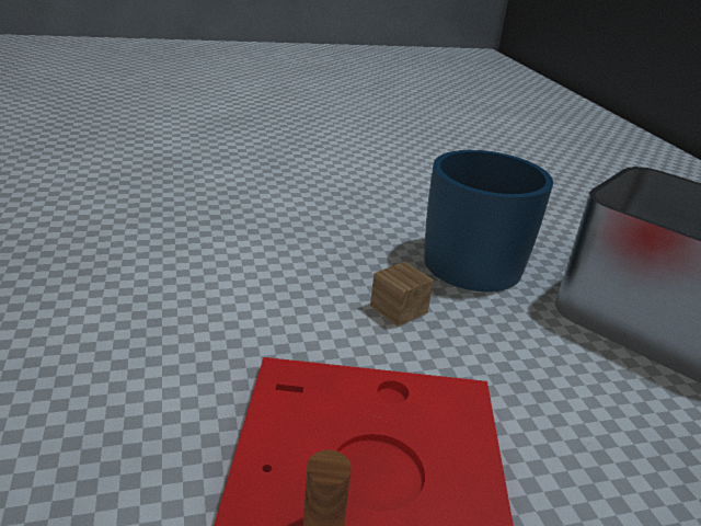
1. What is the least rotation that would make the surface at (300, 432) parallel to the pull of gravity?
Approximately 90 deg.
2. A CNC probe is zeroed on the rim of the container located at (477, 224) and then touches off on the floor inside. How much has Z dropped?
Approximately 71 millimeters.
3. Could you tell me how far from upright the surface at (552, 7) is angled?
Approximately 0 deg.
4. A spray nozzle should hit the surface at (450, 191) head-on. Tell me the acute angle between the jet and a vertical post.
Approximately 90 deg.
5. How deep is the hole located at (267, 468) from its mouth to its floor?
Approximately 4 millimeters.
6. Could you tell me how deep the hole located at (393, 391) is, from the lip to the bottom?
Approximately 5 millimeters.
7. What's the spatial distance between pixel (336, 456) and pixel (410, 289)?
Approximately 155 millimeters.
